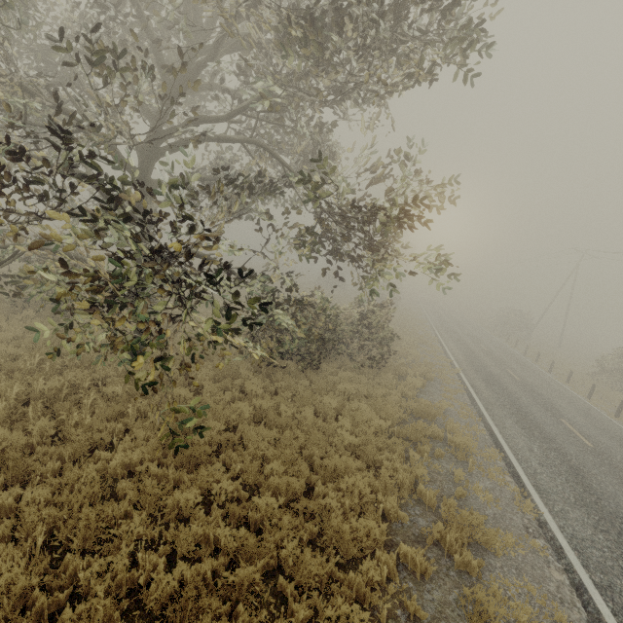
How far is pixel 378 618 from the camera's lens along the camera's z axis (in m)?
4.74

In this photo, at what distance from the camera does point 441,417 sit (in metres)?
11.9

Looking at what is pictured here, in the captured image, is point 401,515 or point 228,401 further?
point 228,401

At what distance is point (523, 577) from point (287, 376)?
7558mm

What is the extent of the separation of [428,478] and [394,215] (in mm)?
6363

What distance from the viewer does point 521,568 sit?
6.05 metres

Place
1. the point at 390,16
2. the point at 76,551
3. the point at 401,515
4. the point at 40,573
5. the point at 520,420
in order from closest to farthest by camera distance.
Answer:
the point at 40,573, the point at 76,551, the point at 390,16, the point at 401,515, the point at 520,420

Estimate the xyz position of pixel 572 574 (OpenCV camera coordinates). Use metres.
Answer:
(5.10, 5.14, 6.08)

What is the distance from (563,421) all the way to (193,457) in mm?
15223

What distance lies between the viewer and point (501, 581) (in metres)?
5.67

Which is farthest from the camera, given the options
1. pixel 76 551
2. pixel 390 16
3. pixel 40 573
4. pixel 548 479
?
pixel 548 479

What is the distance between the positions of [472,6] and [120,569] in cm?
1132

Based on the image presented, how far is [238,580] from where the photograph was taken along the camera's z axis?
14.6 ft

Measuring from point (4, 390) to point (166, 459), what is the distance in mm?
3774

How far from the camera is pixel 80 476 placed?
5.60 meters

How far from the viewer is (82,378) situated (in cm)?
838

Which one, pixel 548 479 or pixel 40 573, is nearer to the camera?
pixel 40 573

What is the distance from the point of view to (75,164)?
4.15 m

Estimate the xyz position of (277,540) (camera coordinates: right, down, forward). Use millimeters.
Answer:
(-581, 3967, 5391)

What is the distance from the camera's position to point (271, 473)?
7.16 m

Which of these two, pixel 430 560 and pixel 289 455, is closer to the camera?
pixel 430 560

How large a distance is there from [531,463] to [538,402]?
23.8 feet
